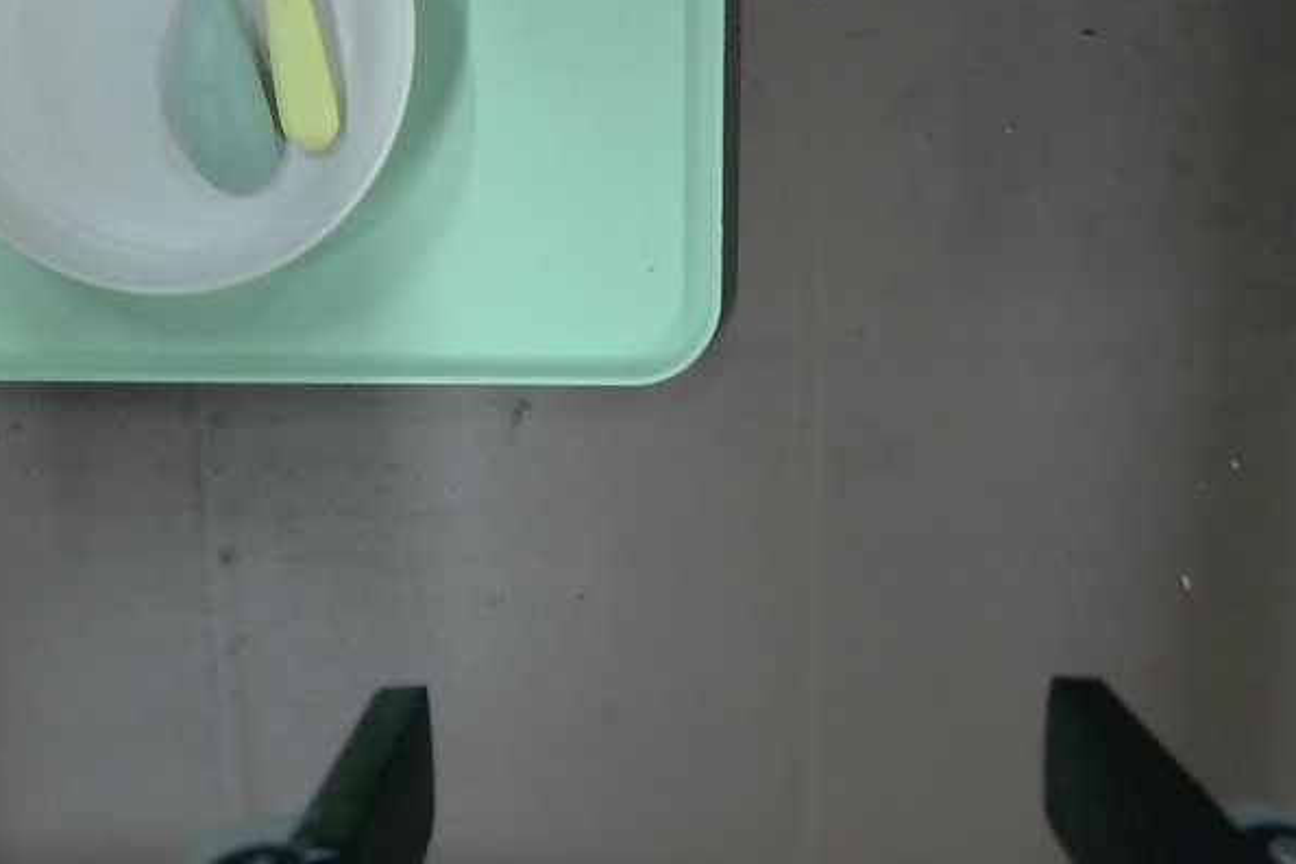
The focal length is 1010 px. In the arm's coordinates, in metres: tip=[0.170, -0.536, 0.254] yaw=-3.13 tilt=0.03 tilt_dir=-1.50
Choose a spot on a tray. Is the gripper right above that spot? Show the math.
Tray: pixel (534, 238)
Spot straight below the gripper: (694, 437)
Offset right in the picture ≈ -0.062 m
Offset up in the picture ≈ 0.083 m
Picture right, in the arm's axes = (cos(yaw), sin(yaw)) = (cos(-3.13), sin(-3.13)) = (-1.000, -0.012)
Picture up, in the arm's axes = (-sin(yaw), cos(yaw)) = (0.012, -1.000)
Move = offset right · picture right + offset up · picture up = -0.062 · (-1.000, -0.012) + 0.083 · (0.012, -1.000) = (0.063, -0.082) m
New position = tip + move = (0.170, -0.536) + (0.063, -0.082) = (0.233, -0.618) m
Distance to move = √(0.063² + (-0.082)²) = 0.103 m
Lined up (within 0.02 m)? 0.103 ≥ 0.02, so no
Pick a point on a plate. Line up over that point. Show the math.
Plate: pixel (75, 168)
Spot straight below the gripper: (694, 437)
Offset right in the picture ≈ -0.242 m
Offset up in the picture ≈ 0.114 m
Picture right, in the arm's axes = (cos(yaw), sin(yaw)) = (cos(-3.13), sin(-3.13)) = (-1.000, -0.012)
Picture up, in the arm's axes = (-sin(yaw), cos(yaw)) = (0.012, -1.000)
Move = offset right · picture right + offset up · picture up = -0.242 · (-1.000, -0.012) + 0.114 · (0.012, -1.000) = (0.243, -0.111) m
New position = tip + move = (0.170, -0.536) + (0.243, -0.111) = (0.413, -0.647) m
Distance to move = √(0.243² + (-0.111)²) = 0.267 m
Already lined up (within 0.02 m)? 0.267 ≥ 0.02, so no
